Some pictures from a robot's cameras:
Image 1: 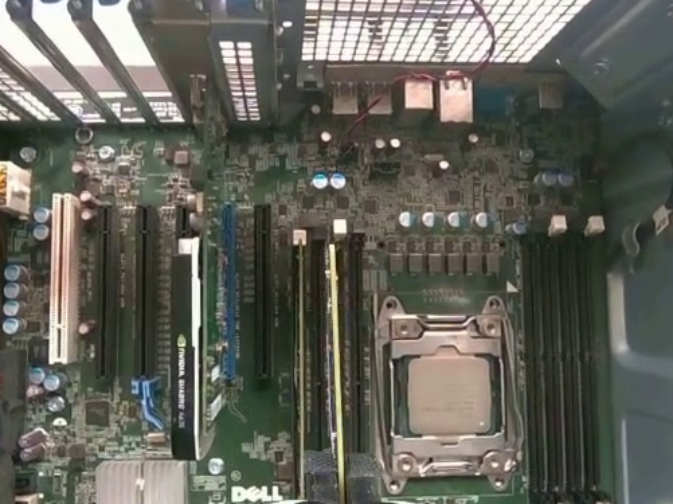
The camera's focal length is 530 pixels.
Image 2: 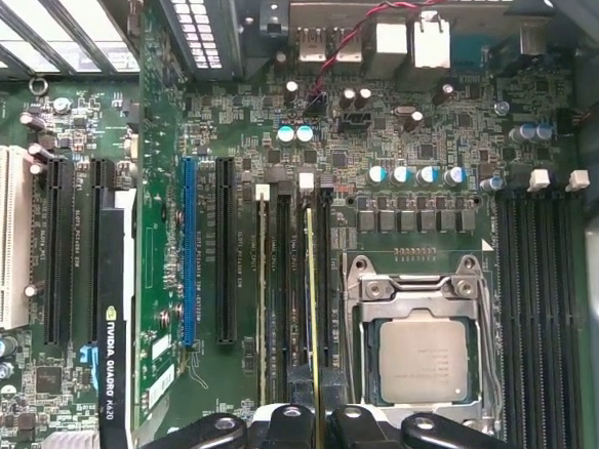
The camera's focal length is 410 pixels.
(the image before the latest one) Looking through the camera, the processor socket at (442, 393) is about 0.277 m away.
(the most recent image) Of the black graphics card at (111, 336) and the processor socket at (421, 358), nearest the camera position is the black graphics card.
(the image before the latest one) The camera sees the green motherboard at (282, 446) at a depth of 0.274 m.
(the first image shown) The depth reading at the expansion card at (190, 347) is 0.207 m.
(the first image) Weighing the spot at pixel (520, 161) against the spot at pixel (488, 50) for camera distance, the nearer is the spot at pixel (488, 50).
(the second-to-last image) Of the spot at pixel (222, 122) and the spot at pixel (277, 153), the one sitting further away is the spot at pixel (277, 153).
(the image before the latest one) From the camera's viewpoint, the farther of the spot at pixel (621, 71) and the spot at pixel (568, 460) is the spot at pixel (568, 460).
